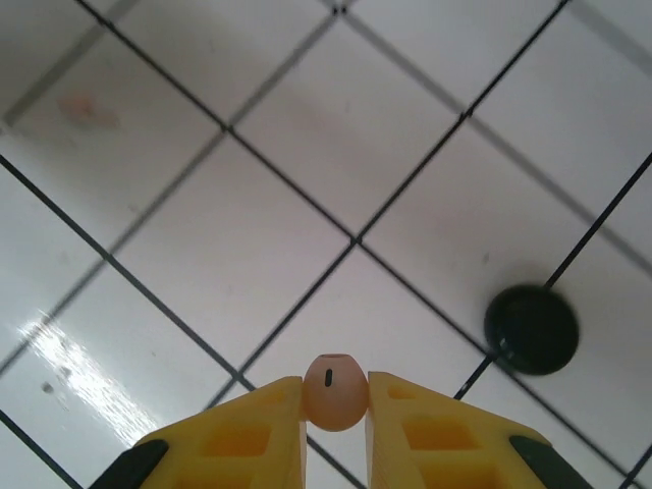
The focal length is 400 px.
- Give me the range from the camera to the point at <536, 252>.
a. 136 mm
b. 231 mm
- b
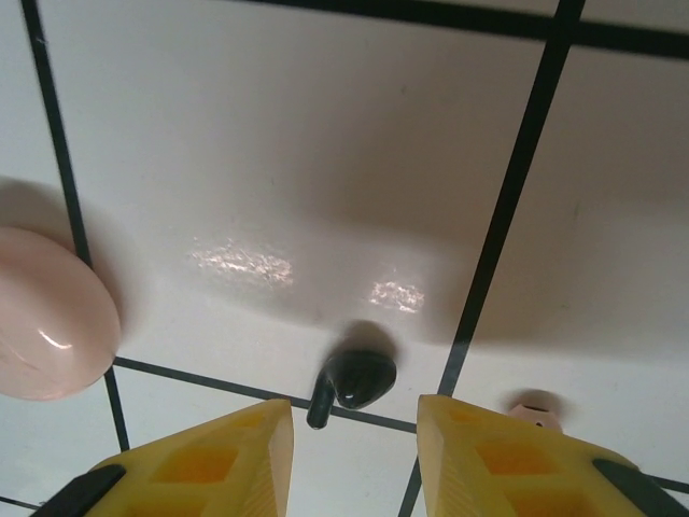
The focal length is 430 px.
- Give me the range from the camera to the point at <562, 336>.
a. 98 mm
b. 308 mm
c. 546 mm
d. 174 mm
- a
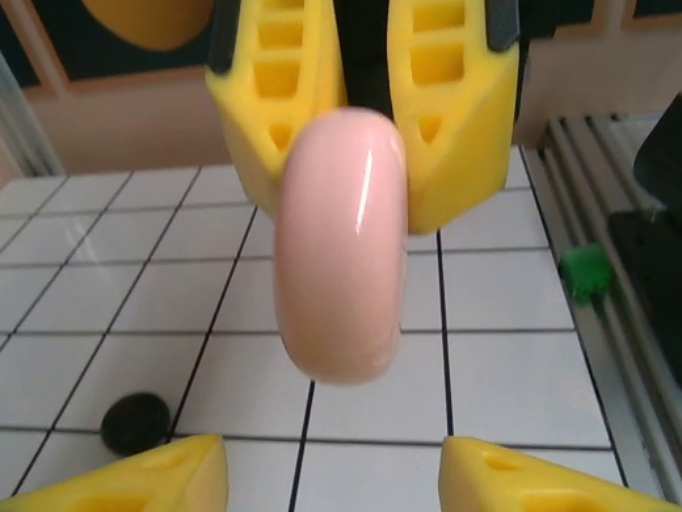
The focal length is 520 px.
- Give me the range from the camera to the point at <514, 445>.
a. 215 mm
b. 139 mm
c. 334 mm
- c
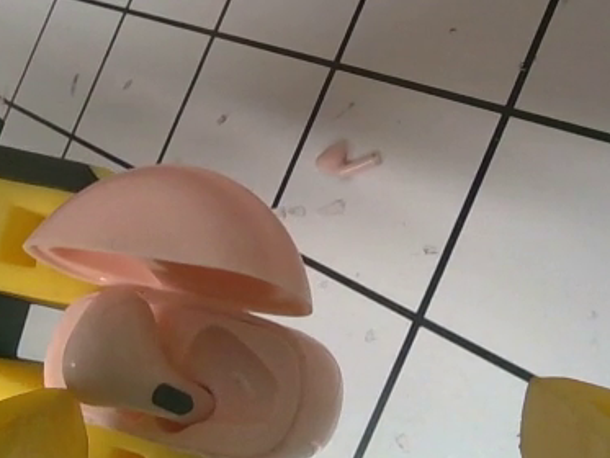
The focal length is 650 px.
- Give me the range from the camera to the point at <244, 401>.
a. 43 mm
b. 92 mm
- b
